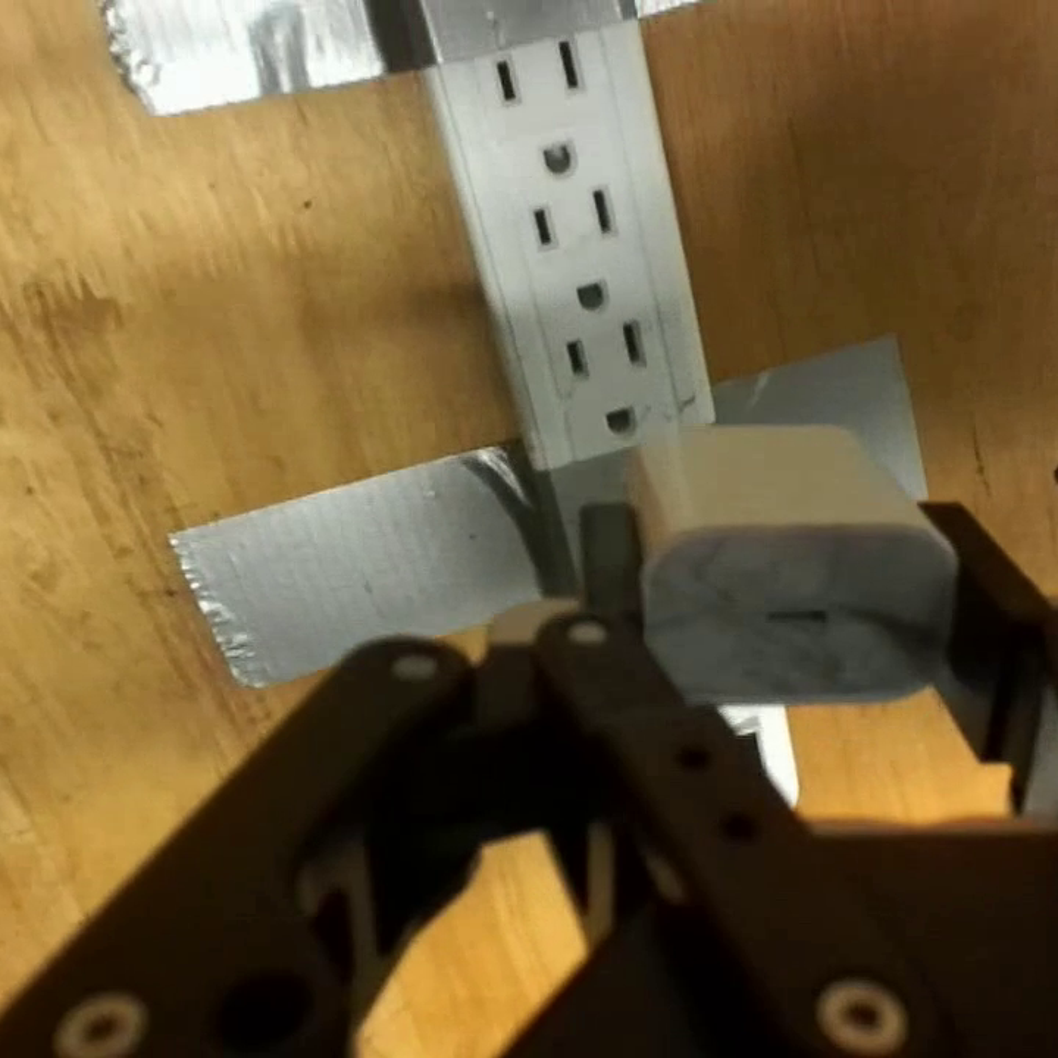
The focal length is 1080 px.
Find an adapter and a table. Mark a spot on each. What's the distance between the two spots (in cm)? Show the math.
Adapter: at (792, 545), depth ≈ 14.6 cm
Table: at (99, 293), depth ≈ 24.6 cm
Offset in the image plane ≈ 15.2 cm
Depth offset = 24.6 - 14.6 = 10.0 cm
Total distance = √(offset in the image plane² + depth offset²) = √(15.2² + 10.0²) = 18.2 cm
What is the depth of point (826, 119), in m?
0.256
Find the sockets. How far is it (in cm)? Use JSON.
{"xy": [592, 297], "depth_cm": 23.8}
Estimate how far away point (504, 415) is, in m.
0.269
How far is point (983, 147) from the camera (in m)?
0.264
